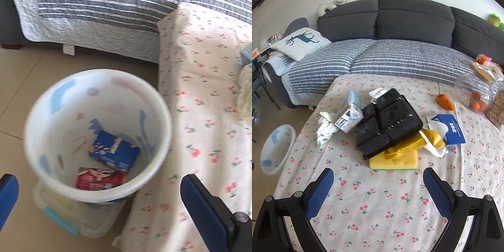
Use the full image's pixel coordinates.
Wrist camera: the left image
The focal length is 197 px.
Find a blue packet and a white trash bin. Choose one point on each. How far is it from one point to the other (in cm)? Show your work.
Blue packet: pixel (113, 150), depth ≈ 38.2 cm
White trash bin: pixel (43, 124), depth ≈ 27.7 cm
Gap in the image plane ≈ 12.0 cm
Depth gap = 38.2 − 27.7 = 10.5 cm
Distance = √(gap in the image plane² + depth gap²) = √(12.0² + 10.5²) = 15.9 cm
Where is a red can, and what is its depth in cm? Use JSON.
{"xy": [99, 177], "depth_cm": 33.0}
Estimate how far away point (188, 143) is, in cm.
20.9
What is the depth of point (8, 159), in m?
0.547
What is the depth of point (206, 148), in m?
0.204
